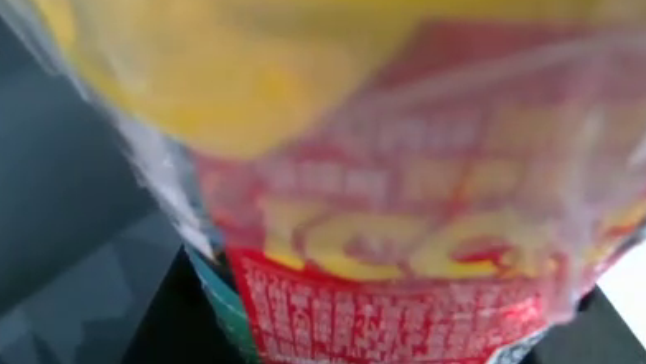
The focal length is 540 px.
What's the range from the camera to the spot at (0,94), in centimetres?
Its depth is about 33.6 cm.

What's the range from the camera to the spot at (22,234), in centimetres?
Its depth is about 28.3 cm.

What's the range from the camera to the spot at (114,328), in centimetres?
Its depth is about 25.7 cm.

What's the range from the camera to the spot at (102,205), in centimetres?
Its depth is about 29.6 cm.

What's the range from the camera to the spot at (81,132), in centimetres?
Its depth is about 32.6 cm.

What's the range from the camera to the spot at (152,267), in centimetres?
Its depth is about 27.6 cm.

